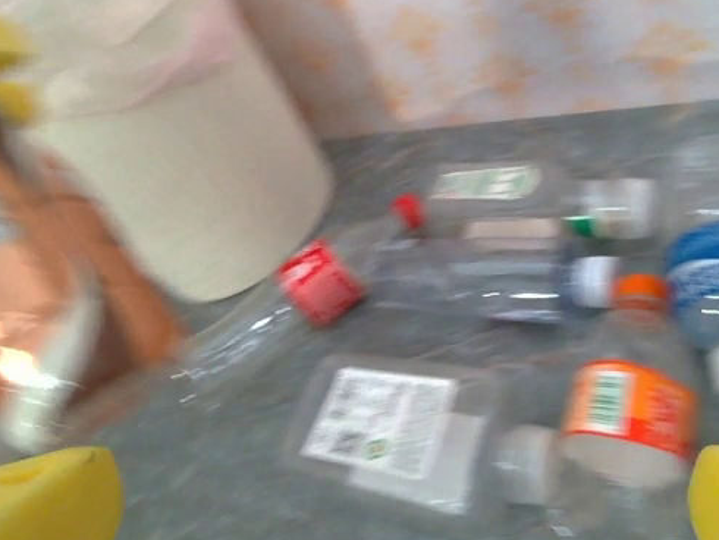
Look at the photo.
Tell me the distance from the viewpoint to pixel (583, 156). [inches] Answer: Roughly 18.3 in from the viewpoint.
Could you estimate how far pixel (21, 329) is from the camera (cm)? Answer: It's about 17.3 cm away.
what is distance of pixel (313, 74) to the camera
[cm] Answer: 65.1 cm, roughly.
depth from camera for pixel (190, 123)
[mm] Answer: Somewhere near 467 mm.
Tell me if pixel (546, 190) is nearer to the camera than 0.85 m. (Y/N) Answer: Y.
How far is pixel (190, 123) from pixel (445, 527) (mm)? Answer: That's roughly 352 mm.
